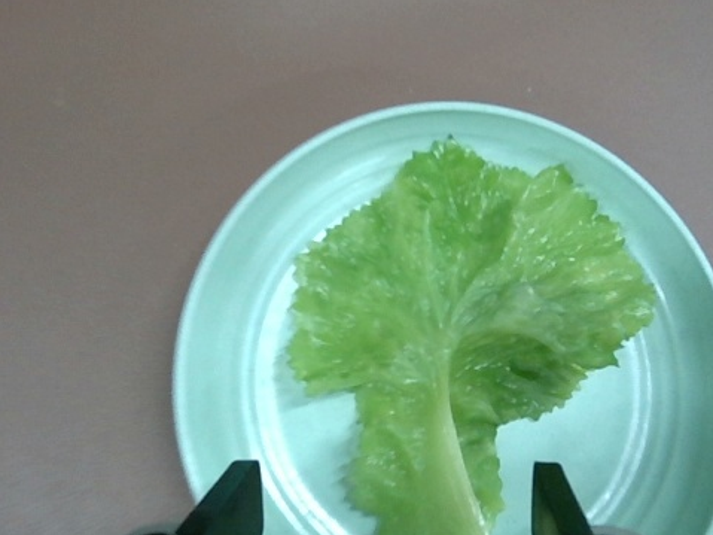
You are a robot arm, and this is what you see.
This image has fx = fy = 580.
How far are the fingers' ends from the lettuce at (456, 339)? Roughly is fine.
61 mm
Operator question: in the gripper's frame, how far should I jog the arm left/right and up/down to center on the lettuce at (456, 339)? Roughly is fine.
19 mm right, 41 mm up
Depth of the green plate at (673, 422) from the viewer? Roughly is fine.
220 mm
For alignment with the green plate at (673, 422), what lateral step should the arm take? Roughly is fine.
103 mm right
